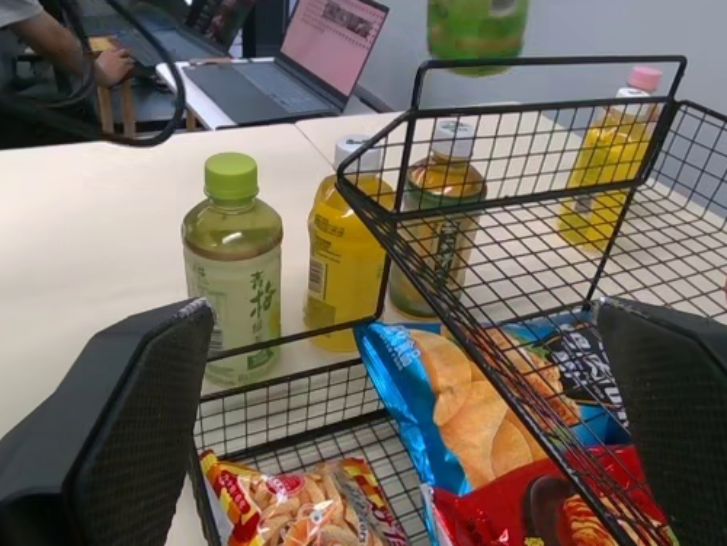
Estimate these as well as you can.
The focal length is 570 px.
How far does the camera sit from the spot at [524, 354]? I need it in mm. Depth: 302 millimetres.
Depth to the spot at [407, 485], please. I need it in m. 0.335 metres or so.
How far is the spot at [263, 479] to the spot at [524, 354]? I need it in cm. Just about 14.7 centimetres.
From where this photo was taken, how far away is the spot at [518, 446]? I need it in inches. 10.8 inches or so.
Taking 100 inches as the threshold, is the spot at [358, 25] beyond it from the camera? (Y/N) N
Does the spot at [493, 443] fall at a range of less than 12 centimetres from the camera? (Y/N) N
